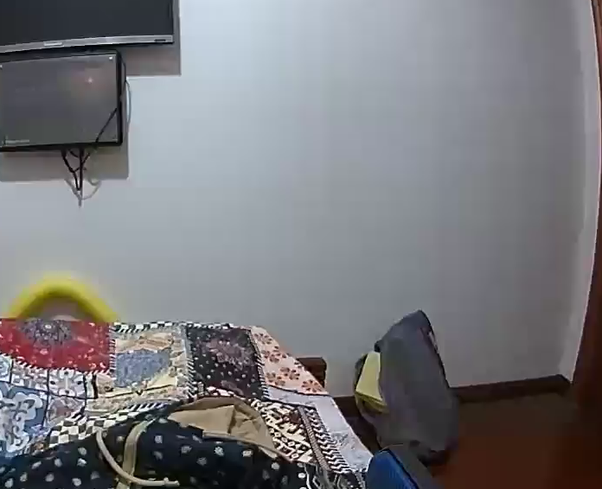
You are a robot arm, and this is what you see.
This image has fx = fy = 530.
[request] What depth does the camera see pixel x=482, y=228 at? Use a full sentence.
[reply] From where the picture was taken, pixel x=482, y=228 is about 1.86 meters away.
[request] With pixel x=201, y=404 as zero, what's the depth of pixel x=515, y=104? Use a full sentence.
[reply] How much farther pixel x=515, y=104 is than pixel x=201, y=404 from the camera: 1.10 meters.
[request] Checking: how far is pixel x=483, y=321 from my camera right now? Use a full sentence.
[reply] Looking through the camera, pixel x=483, y=321 is about 1.93 meters away.
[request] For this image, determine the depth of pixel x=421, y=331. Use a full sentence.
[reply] In this image, the depth of pixel x=421, y=331 is roughly 1.70 meters.
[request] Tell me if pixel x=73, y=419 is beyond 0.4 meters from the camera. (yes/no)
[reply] Yes
